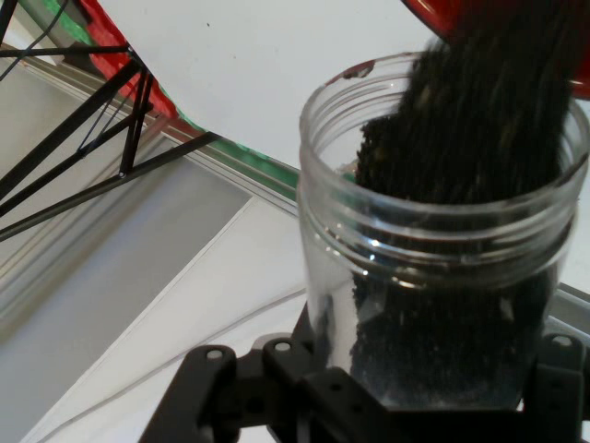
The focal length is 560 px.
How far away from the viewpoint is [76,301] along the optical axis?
101.7 cm

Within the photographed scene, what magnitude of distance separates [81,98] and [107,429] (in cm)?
96.0

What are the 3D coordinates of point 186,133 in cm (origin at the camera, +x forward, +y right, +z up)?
(109.1, -21.2, 17.3)

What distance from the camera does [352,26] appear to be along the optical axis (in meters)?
0.36

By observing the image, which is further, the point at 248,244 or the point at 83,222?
the point at 83,222

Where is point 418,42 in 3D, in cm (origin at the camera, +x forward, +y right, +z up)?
(32.5, 7.1, 10.4)

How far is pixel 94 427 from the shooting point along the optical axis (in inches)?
31.99

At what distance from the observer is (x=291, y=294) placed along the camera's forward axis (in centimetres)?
81.0

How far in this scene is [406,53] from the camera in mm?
325

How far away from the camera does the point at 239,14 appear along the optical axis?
18.07 inches

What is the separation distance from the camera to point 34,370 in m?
0.95

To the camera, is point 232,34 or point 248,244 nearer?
point 232,34

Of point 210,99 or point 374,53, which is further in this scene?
point 210,99

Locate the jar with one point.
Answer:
[433, 249]

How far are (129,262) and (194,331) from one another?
0.815 feet

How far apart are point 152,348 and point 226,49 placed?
512 millimetres

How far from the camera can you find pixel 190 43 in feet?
1.93

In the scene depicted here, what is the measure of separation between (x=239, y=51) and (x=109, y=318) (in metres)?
0.60
